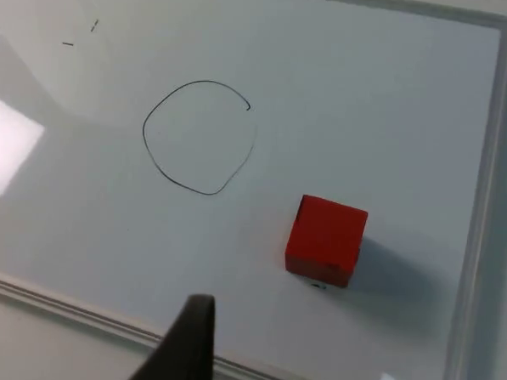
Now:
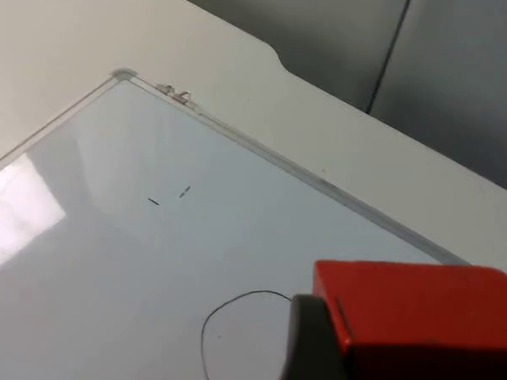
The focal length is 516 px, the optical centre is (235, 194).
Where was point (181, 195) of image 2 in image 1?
[92, 29]
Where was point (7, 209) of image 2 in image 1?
out of view
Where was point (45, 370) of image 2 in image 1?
[19, 207]
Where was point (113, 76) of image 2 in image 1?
out of view
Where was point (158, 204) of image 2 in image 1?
[72, 44]
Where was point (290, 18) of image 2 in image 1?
out of view
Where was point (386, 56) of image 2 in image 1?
out of view
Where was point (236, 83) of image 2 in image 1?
out of view
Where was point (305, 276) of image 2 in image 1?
[226, 58]
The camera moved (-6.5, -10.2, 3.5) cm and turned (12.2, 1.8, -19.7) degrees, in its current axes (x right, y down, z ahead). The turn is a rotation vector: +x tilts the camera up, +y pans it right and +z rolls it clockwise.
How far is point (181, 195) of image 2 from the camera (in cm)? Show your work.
Match in image 1: (92, 29)
Lens distortion: small
Without the rotation = (92, 29) rotated by (-12.2, -1.8, 19.7) degrees = (126, 102)
Shift in y = 102 - 195 = -93 px
Pixels from centre = 102 - 194 = -92 px
Depth = (focal length × move down - pixels from centre × move ahead) / shift = (516 × (-10.2) - (-92) × 3.5) / (-93) = (-5263.2 - (-322)) / (-93) = -4941.2 / (-93) = 53.1 cm
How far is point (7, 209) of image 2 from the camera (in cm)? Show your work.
Match in image 1: out of view, so can't triangulate
Depth ≈ 51.5 cm
